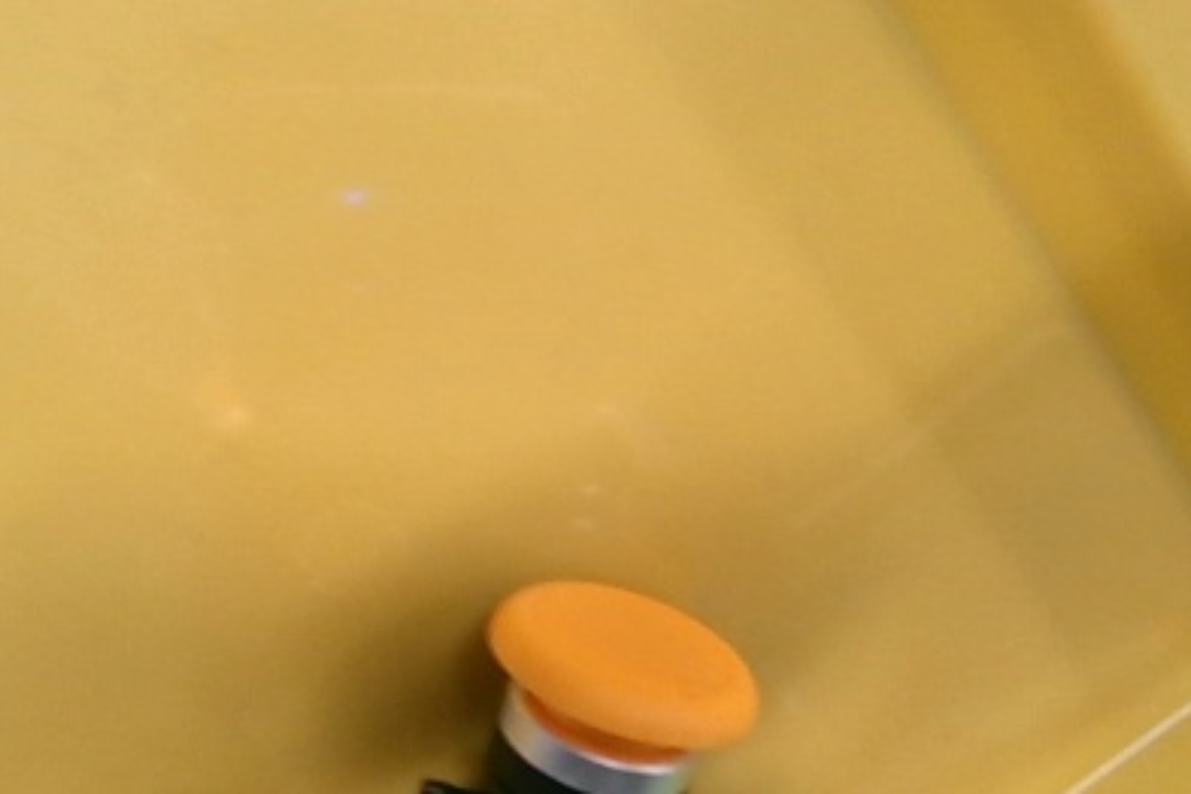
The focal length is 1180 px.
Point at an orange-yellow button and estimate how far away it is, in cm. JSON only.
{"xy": [634, 674], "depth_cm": 15.7}
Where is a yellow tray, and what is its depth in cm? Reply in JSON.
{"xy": [271, 210], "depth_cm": 16.5}
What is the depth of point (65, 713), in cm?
18.3
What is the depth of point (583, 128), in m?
0.165
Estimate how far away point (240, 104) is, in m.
0.161
